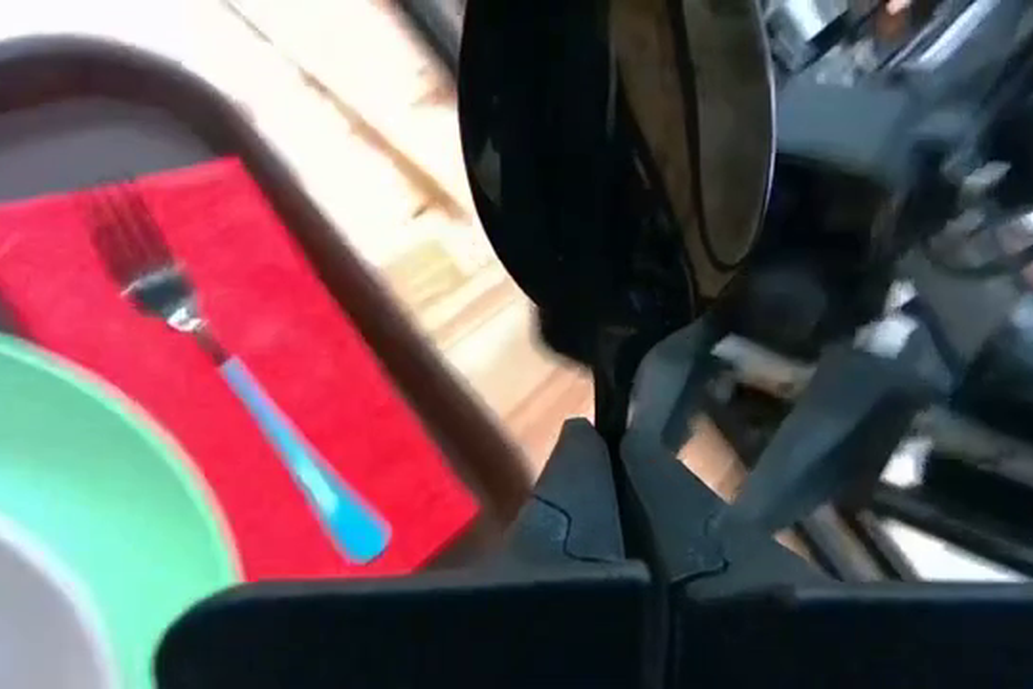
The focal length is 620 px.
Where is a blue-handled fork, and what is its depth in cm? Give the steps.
Position in the image: (129, 240)
Edge pixels: (93, 196), (369, 559)
Span in the image = sqrt((369 - 93)**2 + (559 - 196)**2) = 456 px
Real span ~ 20.9 cm
Depth = focal length * real span / span in the image = 620 * 20.9 / 456 = 28.4 cm
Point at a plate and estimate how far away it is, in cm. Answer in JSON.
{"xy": [69, 462], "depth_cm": 24.0}
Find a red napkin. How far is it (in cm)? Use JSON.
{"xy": [282, 326], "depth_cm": 30.9}
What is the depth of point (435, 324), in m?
0.37
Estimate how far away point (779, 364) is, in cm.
20.8
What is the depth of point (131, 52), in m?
0.32
